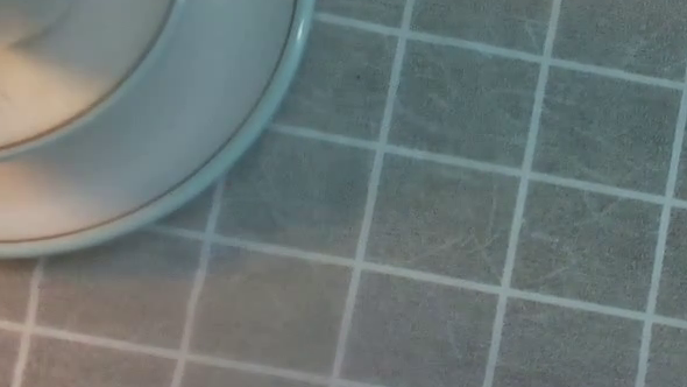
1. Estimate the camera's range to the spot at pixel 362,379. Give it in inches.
13.4 inches
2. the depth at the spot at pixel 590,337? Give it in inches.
13.1 inches
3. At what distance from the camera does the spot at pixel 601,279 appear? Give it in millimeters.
336 millimeters
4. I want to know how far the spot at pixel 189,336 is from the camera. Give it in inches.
13.6 inches
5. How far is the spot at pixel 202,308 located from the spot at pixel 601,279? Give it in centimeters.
12.8 centimeters
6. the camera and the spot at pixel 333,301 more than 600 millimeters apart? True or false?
false
